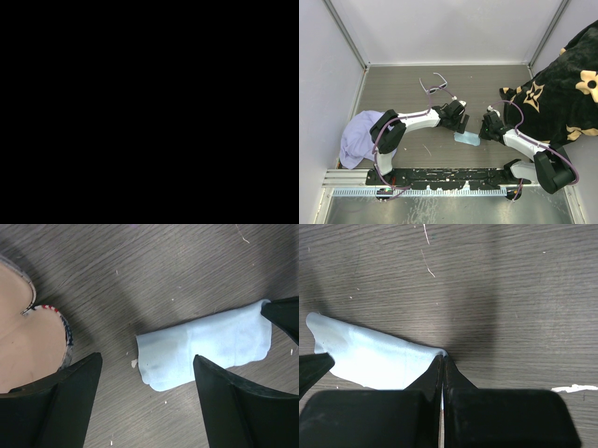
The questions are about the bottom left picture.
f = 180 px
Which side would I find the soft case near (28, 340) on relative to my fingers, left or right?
Pretty sure it's left.
